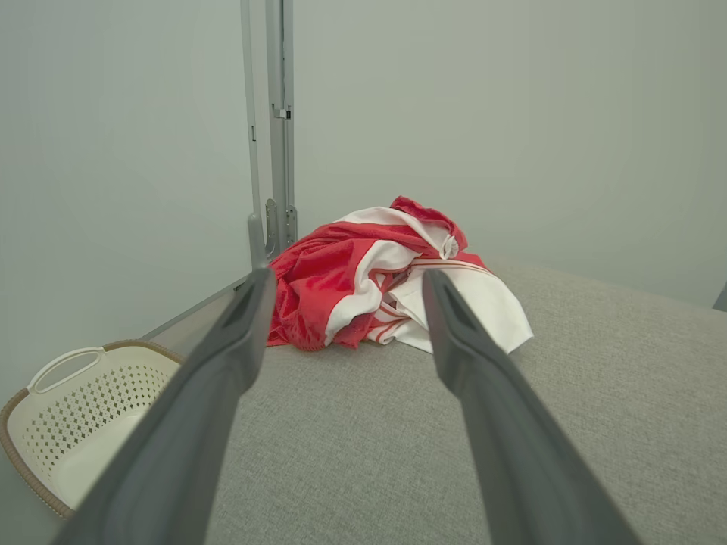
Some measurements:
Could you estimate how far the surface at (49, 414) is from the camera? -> approximately 55.4 cm
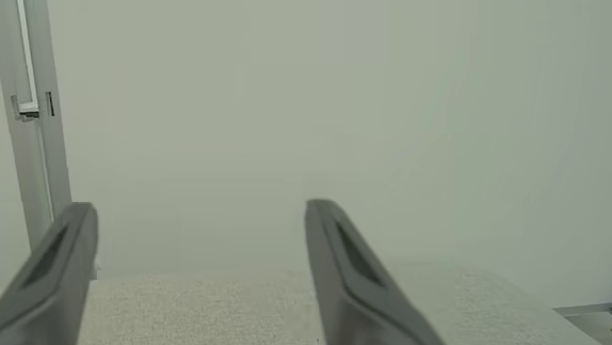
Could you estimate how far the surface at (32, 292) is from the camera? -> approximately 7.7 cm
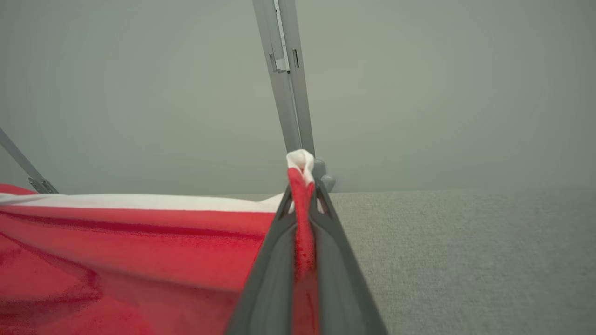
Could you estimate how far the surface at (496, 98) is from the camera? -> approximately 43.5 cm
